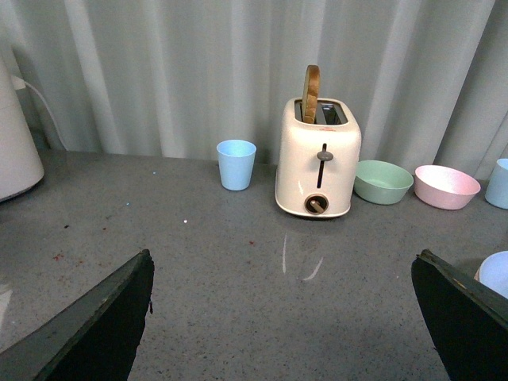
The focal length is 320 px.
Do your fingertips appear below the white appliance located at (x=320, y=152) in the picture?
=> yep
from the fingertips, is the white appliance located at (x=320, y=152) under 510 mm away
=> yep
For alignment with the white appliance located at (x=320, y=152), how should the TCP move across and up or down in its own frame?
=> right by 92 mm and down by 113 mm
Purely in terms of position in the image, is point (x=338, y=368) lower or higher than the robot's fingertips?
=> lower
